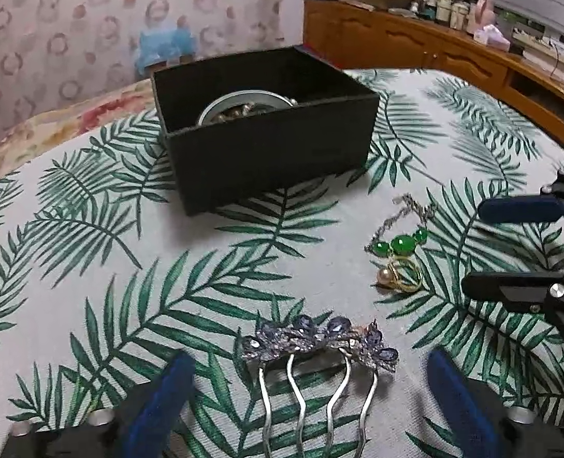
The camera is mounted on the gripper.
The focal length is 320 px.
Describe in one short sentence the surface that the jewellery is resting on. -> It rests on a white cloth printed with green palm-like leaves.
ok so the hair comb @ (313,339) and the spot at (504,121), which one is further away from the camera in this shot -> spot at (504,121)
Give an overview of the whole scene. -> A hair comb with purple-toned stones lies between the gripper's fingers on a leaf-patterned cloth, with a few pieces of jewellery, some with green stones, to its right. Behind them is a black box with a round, silvery-rimmed item inside. Wooden cabinets and a patterned pinkish backdrop are visible in the background.
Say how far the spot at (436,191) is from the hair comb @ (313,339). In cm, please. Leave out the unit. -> 14.5
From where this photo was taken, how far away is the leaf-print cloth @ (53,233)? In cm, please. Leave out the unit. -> 18.1
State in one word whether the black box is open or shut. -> Open
